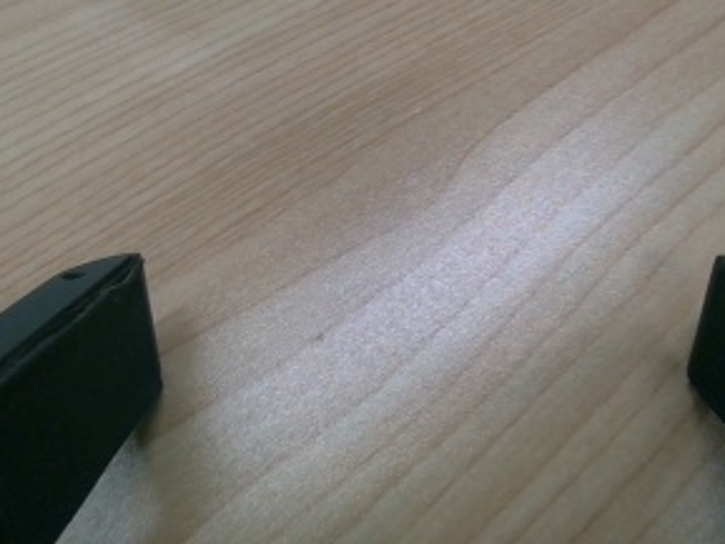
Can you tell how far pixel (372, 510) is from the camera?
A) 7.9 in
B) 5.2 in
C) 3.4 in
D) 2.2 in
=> C)
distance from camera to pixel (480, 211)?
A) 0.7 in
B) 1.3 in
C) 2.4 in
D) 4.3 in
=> D)
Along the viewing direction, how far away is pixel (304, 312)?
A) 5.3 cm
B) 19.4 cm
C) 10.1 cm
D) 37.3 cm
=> C)
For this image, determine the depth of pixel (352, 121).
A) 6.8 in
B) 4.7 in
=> B)
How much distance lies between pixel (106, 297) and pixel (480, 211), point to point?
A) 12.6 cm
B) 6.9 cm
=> B)
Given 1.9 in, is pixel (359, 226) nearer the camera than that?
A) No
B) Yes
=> A)
